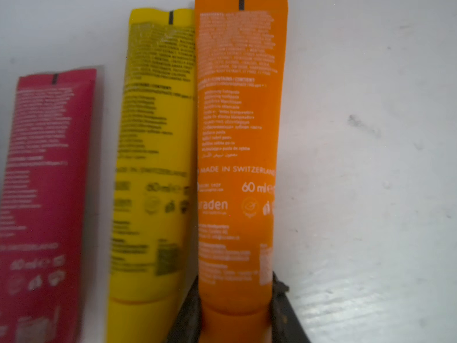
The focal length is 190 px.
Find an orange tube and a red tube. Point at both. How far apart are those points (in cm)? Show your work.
Orange tube: at (238, 150), depth ≈ 7.9 cm
Red tube: at (42, 195), depth ≈ 8.6 cm
Offset in the image plane ≈ 8.8 cm
Depth offset = 8.6 − 7.9 = 0.7 cm
Distance = √(offset in the image plane² + depth offset²) = √(8.8² + 0.7²) = 8.8 cm
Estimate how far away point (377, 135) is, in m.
0.098
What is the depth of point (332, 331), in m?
0.095
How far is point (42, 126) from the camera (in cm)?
9.1
